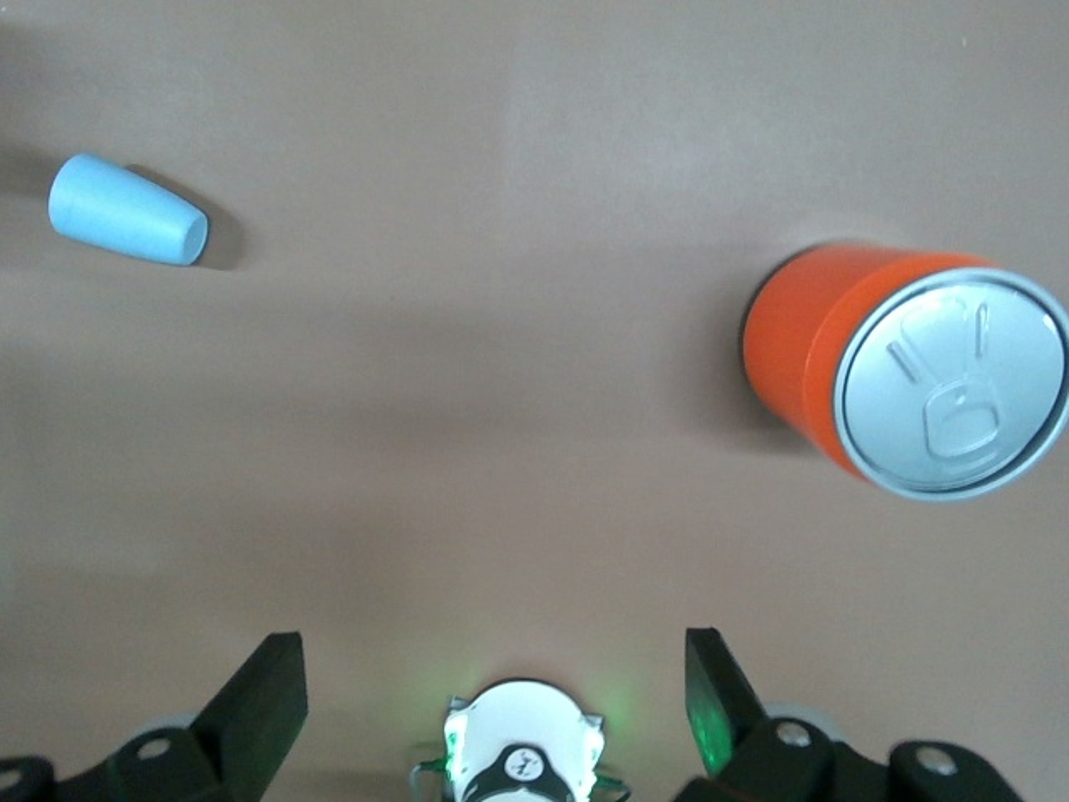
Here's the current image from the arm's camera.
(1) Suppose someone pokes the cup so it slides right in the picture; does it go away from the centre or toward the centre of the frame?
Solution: Toward the centre
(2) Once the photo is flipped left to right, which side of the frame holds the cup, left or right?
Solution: Right
